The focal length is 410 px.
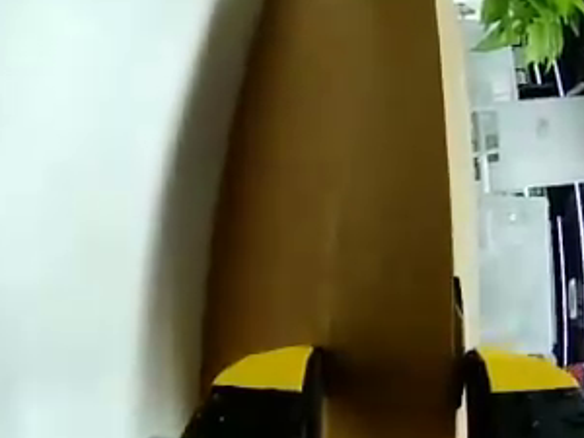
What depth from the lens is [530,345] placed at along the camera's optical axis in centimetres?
94.4

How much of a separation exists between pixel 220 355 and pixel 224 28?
14.5cm

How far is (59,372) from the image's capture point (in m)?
0.105

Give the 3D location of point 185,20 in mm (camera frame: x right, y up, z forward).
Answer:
(-49, 82, 157)

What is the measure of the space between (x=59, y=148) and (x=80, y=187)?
14 mm

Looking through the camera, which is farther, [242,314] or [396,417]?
[242,314]

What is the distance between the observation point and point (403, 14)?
0.147 metres

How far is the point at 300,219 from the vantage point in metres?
0.140

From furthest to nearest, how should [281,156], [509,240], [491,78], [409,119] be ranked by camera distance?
[491,78]
[509,240]
[281,156]
[409,119]

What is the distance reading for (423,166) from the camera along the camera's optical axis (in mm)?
123

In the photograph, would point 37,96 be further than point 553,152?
No

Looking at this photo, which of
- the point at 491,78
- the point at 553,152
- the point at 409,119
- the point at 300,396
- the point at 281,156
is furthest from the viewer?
the point at 553,152

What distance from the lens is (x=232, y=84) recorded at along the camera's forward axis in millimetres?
188

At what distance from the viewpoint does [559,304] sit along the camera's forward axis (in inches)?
193.78

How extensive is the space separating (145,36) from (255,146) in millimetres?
64

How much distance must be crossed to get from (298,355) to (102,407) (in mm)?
71

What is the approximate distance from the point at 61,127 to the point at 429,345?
12.6 cm

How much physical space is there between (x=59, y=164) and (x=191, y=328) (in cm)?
8.1

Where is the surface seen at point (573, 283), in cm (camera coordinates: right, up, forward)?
(394.6, -105.7, 485.8)

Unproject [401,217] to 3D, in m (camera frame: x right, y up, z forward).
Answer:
(0.033, 0.000, 0.122)

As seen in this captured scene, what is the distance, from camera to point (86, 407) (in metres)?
0.111

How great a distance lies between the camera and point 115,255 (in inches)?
5.10

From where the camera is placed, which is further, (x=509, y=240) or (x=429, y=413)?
(x=509, y=240)
